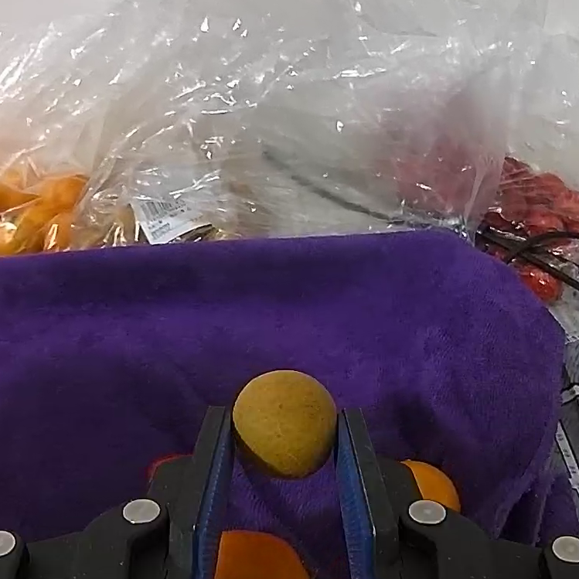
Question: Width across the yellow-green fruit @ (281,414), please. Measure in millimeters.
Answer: 24 mm

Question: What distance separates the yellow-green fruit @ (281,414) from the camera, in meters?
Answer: 0.110 m

